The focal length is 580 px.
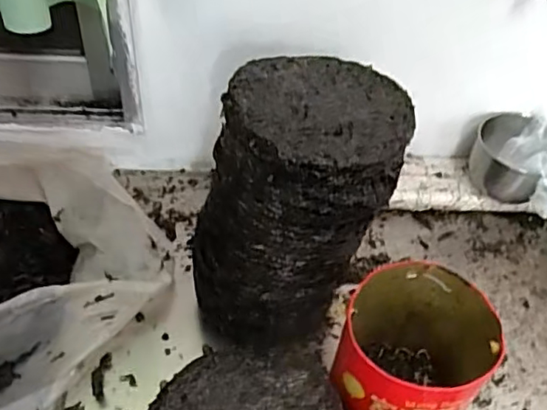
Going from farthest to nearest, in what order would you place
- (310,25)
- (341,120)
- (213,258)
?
(310,25) → (213,258) → (341,120)

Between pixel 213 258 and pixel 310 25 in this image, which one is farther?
pixel 310 25

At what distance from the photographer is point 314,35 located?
4.597 ft

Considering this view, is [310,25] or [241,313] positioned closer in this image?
[241,313]

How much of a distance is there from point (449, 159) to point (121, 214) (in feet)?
1.887

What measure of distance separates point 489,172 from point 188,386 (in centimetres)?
63.2

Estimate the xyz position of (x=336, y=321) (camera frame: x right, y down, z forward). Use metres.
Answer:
(0.091, 0.170, 0.816)

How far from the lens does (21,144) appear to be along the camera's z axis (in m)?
0.950

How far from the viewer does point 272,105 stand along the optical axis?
24.31 inches

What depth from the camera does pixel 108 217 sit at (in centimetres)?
92.1

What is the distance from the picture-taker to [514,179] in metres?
0.915

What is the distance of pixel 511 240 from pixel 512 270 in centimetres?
7.0

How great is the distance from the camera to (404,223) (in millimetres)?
968

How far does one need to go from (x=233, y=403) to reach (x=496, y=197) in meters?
0.588

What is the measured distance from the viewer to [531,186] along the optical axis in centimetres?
91.1

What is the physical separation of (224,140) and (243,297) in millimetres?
198

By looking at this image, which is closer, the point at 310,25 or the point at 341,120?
the point at 341,120

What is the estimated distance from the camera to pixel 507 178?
0.921m

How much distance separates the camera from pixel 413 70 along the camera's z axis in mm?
1092

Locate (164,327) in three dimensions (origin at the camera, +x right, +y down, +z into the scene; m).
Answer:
(-0.149, 0.170, 0.780)

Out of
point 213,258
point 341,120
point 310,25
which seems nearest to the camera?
point 341,120

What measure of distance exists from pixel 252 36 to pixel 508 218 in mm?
764

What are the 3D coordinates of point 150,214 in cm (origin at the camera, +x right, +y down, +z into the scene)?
(-19.5, 2.0, 92.7)
